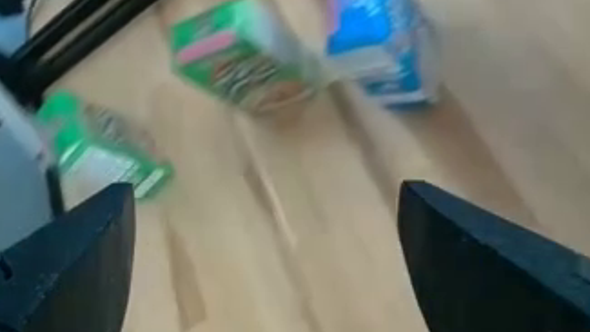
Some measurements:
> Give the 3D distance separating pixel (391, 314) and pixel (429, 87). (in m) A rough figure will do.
I'd say 0.17 metres.
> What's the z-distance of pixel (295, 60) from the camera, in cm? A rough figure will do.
Close to 49 centimetres.
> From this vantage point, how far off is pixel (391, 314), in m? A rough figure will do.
It's 0.46 metres away.
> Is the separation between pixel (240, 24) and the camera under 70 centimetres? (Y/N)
Y
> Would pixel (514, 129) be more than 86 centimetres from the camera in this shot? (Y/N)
N
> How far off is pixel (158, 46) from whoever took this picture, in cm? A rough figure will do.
The camera is 63 centimetres from pixel (158, 46).
